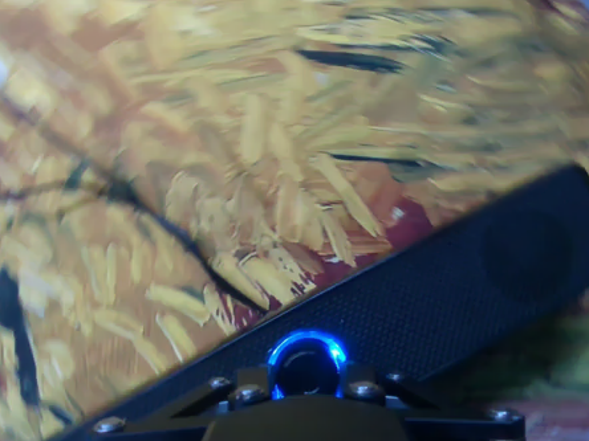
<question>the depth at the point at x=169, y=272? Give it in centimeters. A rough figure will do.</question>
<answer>33 centimeters</answer>
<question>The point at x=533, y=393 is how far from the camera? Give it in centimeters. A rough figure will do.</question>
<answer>30 centimeters</answer>
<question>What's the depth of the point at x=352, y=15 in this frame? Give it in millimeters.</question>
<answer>333 millimeters</answer>
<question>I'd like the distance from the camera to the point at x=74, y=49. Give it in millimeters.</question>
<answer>347 millimeters</answer>
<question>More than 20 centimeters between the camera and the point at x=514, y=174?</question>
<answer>Yes</answer>
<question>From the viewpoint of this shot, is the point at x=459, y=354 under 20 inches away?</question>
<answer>Yes</answer>
